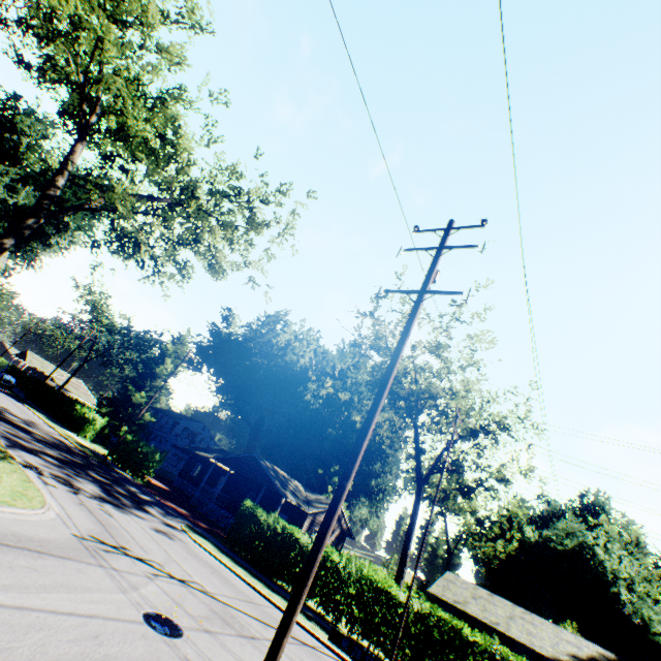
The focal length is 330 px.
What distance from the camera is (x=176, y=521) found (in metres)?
20.8

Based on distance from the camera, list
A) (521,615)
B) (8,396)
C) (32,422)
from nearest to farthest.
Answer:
(521,615) → (32,422) → (8,396)

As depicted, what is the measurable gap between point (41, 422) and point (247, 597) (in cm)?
3059

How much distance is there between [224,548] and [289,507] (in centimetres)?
1469

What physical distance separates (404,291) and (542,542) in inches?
2429

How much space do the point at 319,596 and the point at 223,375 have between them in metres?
54.4

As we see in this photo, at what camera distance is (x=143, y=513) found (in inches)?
714

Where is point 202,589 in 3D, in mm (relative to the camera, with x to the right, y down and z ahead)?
(-4613, 9357, 11953)

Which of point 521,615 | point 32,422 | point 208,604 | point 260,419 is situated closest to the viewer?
point 208,604

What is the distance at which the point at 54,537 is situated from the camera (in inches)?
375

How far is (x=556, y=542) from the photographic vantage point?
1900 inches

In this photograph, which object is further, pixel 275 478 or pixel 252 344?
pixel 252 344

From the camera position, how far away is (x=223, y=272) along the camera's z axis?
1798 cm

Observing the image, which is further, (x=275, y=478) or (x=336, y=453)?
(x=336, y=453)

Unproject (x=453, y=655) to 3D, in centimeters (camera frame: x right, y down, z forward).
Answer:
(567, 1492, 1518)

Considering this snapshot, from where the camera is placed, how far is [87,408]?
132ft

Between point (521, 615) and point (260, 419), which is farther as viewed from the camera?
point (260, 419)

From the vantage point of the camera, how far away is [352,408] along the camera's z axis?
57.0 metres

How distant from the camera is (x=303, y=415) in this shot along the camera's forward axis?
177ft

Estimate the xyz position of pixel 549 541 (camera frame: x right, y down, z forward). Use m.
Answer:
(31.98, 30.77, 48.16)

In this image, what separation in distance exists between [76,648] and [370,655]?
17.3 feet

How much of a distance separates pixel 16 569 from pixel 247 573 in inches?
507

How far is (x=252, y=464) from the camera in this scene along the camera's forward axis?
33.2 m
